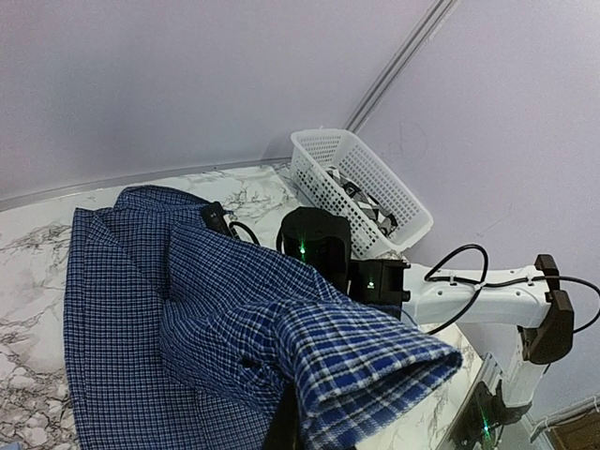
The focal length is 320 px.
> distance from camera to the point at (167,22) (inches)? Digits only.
13.4
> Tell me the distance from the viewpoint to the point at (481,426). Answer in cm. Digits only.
52.3
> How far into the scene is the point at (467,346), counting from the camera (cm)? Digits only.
68.0
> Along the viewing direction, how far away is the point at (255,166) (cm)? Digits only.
71.6
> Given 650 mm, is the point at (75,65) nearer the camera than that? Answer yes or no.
yes
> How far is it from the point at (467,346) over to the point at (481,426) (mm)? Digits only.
209
